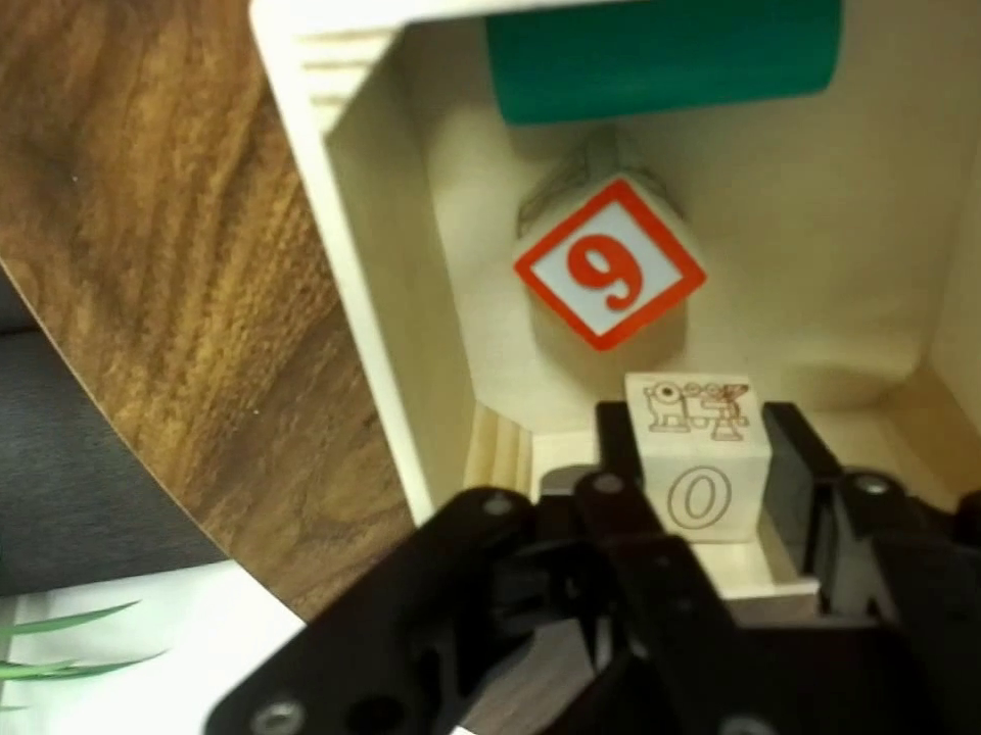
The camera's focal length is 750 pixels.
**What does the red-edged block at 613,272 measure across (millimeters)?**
30

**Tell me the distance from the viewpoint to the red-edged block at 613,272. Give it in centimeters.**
15.7

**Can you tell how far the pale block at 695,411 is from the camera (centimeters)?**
16.4

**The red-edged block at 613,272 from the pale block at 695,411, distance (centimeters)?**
3.6

